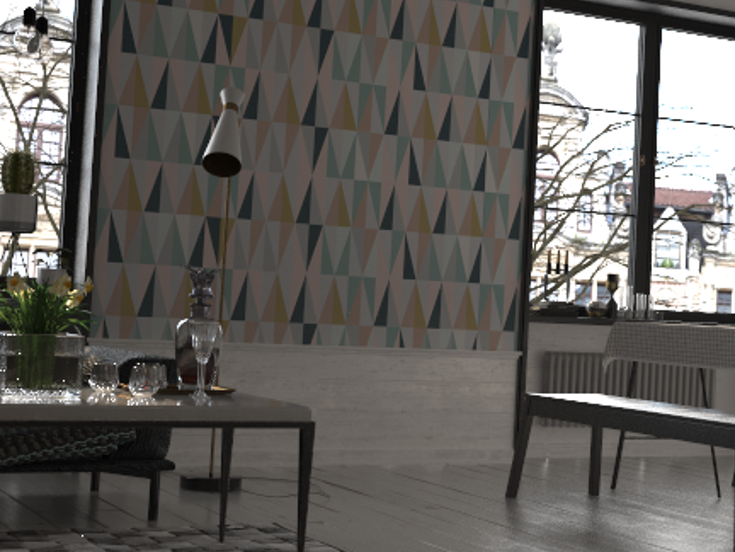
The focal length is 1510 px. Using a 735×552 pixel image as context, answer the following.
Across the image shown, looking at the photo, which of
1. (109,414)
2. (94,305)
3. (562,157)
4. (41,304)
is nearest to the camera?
(109,414)

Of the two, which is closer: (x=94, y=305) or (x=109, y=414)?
(x=109, y=414)

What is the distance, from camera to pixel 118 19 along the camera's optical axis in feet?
23.6

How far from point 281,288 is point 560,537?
2.50 m

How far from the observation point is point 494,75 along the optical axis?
7.99 m

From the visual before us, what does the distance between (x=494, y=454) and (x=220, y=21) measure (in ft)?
8.65

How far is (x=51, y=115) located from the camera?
1500 inches

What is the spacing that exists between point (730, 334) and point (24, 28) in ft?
10.4

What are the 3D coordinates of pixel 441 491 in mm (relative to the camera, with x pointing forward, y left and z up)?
(6706, -331, -952)

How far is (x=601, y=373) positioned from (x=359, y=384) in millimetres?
1580

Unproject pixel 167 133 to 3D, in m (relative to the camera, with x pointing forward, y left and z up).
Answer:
(7.29, 0.94, 0.68)

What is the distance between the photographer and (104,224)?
7.18 meters

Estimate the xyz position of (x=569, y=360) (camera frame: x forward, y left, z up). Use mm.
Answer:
(8434, -1134, -476)

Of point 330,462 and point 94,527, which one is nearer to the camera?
point 94,527

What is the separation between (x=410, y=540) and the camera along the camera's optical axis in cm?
528

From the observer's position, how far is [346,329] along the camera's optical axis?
7.66 meters

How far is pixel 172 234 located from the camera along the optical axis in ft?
24.0

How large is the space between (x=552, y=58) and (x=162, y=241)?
3755cm

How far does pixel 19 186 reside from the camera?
700 cm

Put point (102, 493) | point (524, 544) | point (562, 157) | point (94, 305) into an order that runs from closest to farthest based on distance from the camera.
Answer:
point (524, 544) < point (102, 493) < point (94, 305) < point (562, 157)

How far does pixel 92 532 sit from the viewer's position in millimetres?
5148

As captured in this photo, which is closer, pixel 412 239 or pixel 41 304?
pixel 41 304

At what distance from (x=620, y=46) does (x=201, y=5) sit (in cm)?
3873
